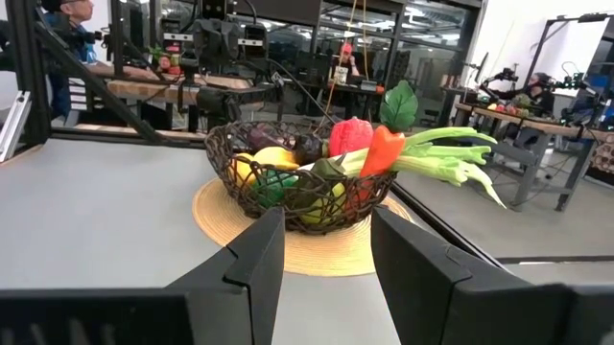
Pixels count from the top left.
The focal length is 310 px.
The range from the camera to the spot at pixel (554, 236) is 2.48 metres.
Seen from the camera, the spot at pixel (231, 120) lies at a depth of 0.70 metres.
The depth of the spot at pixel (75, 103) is 1.55 metres.
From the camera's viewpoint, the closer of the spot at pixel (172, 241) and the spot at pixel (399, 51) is the spot at pixel (172, 241).
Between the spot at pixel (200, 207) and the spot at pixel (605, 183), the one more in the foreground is the spot at pixel (200, 207).
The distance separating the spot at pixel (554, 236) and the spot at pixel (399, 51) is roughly 3.46 metres.
